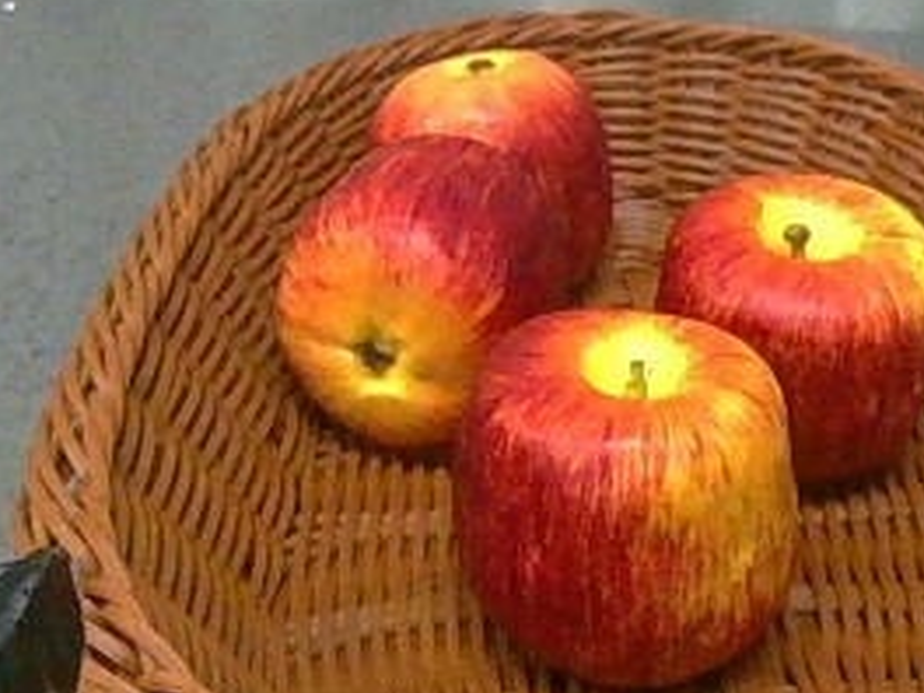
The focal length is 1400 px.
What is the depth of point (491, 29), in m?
0.443
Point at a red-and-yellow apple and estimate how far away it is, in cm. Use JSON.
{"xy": [428, 250], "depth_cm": 30.9}
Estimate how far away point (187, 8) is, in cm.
65.7
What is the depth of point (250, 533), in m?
0.301
